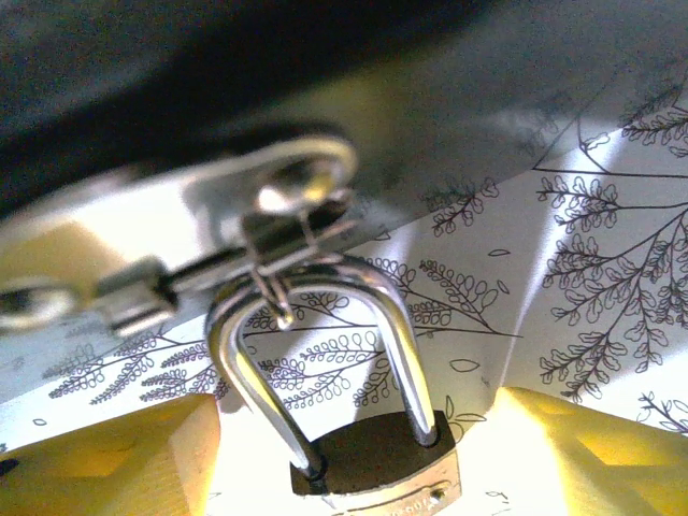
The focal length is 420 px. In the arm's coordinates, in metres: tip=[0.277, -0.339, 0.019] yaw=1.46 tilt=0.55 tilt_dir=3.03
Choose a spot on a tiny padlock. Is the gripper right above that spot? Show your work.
Tiny padlock: at (381, 464)
Spot straight below the gripper: (355, 411)
Error right in the picture: about 0.005 m
Error up in the picture: about -0.007 m
Picture right, in the arm's axes = (cos(yaw), sin(yaw)) = (cos(1.46), sin(1.46)) = (0.111, 0.994)
Picture up, in the arm's axes = (-sin(yaw), cos(yaw)) = (-0.994, 0.111)
Move = error right * picture right + error up * picture up = 0.005 * (0.111, 0.994) + (-0.007) * (-0.994, 0.111) = (0.008, 0.004) m
Goal = tip + move = (0.277, -0.339) + (0.008, 0.004) = (0.285, -0.335) m
Length of the move = sqrt(0.008^2 + 0.004^2) = 0.009 m
Lined up (within 0.02 m)? 0.009 < 0.02, so yes
